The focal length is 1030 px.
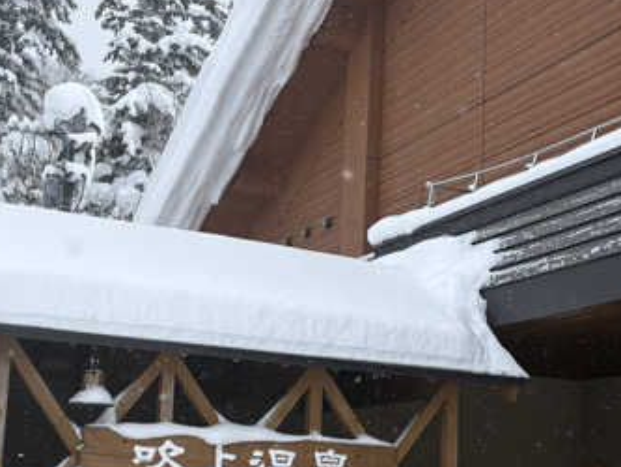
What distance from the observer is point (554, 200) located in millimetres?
7851

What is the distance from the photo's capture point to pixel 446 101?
1135 centimetres

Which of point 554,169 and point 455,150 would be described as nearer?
point 554,169

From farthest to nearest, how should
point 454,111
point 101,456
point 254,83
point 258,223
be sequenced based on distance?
point 258,223, point 254,83, point 454,111, point 101,456

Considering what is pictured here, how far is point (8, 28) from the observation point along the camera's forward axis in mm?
27149

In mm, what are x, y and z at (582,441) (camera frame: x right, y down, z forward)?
(2710, 2086, 10420)

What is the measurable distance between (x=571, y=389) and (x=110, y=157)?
1794 cm

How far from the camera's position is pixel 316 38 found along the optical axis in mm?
13246

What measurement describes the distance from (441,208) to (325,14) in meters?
4.31

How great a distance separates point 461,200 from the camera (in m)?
8.95

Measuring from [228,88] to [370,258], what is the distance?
4.33 metres

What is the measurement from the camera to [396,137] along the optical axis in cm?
1223

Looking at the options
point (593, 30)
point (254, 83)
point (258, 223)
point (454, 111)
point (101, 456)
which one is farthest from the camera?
point (258, 223)

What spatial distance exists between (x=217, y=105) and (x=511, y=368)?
695 cm

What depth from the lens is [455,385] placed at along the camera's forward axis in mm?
7937

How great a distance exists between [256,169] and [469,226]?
22.1 ft

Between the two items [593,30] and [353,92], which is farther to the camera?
[353,92]

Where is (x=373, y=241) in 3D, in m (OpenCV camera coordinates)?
(0.59, 0.09, 9.80)

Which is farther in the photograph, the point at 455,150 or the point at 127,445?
the point at 455,150

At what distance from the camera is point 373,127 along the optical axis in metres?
12.5

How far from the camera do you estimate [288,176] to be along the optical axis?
603 inches

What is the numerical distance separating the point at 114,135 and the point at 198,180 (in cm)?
1179

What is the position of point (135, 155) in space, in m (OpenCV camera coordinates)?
(-4.45, -1.95, 26.04)
